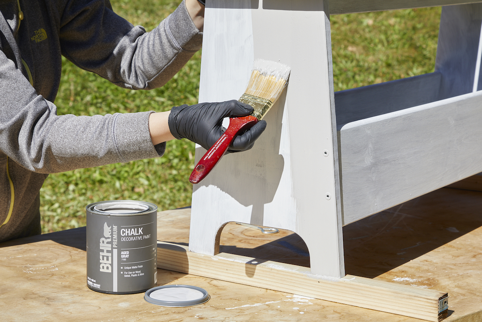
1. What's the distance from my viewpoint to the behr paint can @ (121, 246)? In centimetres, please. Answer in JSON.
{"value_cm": 114.3}
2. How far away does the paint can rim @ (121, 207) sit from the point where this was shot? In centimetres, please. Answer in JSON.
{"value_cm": 121.0}
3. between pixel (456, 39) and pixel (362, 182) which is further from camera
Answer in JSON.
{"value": "pixel (456, 39)"}
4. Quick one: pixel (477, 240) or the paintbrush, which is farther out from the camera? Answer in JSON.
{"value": "pixel (477, 240)"}
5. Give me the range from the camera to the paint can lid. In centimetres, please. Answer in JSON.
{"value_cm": 117.1}
